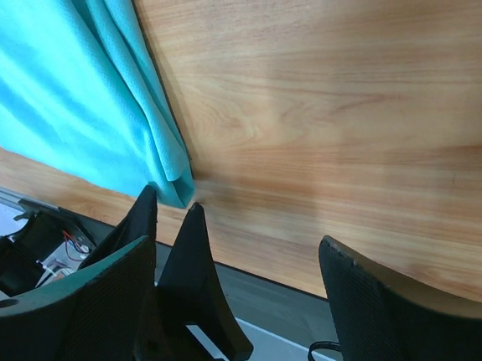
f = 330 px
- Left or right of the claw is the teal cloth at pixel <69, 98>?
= left
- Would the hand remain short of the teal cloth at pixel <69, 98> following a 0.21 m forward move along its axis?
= no
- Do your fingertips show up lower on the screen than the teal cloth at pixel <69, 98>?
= yes
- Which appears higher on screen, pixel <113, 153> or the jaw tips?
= pixel <113, 153>
